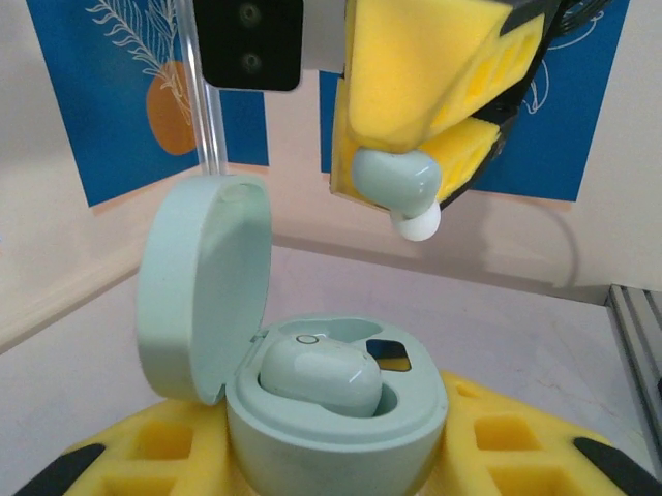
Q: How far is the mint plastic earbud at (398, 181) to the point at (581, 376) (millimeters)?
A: 481 millimeters
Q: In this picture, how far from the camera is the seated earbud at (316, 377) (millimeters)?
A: 65 millimeters
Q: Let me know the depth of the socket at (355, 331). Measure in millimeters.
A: 98 millimeters
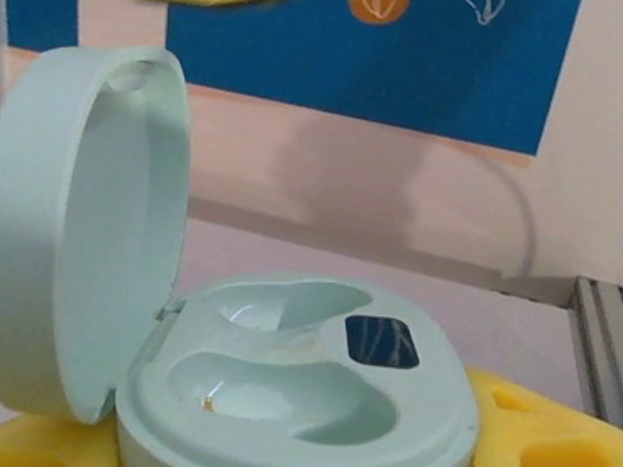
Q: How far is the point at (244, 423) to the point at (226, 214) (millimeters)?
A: 746 millimeters
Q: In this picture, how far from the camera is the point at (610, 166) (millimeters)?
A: 674 millimeters
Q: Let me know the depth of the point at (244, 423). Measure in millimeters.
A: 63 millimeters
